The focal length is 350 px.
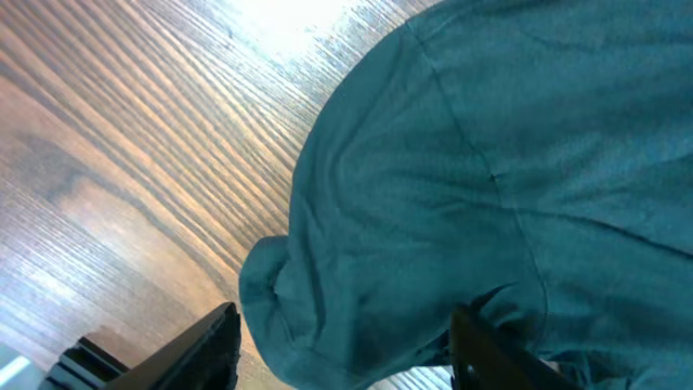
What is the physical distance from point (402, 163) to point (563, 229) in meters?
0.107

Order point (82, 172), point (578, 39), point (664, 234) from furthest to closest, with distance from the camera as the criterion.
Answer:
point (82, 172)
point (664, 234)
point (578, 39)

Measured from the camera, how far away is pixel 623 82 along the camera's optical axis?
18.5cm

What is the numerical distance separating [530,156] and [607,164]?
0.144ft

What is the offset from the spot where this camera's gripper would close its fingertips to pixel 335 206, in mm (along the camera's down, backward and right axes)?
(-27, -122, -6)

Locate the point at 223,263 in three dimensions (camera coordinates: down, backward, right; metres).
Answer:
(0.047, -0.242, -0.085)

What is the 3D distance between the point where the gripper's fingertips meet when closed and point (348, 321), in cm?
14.5

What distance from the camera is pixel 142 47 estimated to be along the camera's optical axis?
0.205m

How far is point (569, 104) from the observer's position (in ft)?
0.627

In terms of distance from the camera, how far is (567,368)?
0.230 meters

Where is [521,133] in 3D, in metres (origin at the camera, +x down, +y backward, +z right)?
(-0.035, -0.198, 0.099)

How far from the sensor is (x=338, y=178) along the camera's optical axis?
212 mm

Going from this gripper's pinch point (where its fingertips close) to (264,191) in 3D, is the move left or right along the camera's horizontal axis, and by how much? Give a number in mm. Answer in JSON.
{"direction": "left", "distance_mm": 51}

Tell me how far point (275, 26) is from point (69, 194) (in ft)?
0.596

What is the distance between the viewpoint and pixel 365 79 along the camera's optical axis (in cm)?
19.6

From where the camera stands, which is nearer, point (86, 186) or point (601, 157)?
point (601, 157)

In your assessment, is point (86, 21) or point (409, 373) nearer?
point (86, 21)

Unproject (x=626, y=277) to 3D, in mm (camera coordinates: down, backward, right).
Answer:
(51, -215, 173)

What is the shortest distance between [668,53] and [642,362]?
0.602 ft

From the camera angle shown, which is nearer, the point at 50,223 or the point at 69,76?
the point at 69,76

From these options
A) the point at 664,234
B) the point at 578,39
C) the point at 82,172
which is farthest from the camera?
the point at 82,172

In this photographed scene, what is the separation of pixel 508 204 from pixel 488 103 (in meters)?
0.061

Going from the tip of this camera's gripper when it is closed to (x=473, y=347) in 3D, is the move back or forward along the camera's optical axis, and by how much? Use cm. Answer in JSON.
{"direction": "back", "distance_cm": 1.7}

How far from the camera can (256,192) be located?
224 mm

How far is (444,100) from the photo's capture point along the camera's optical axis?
0.196m

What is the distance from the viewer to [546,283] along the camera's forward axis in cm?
22.2

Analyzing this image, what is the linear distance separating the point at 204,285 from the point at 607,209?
0.265 metres
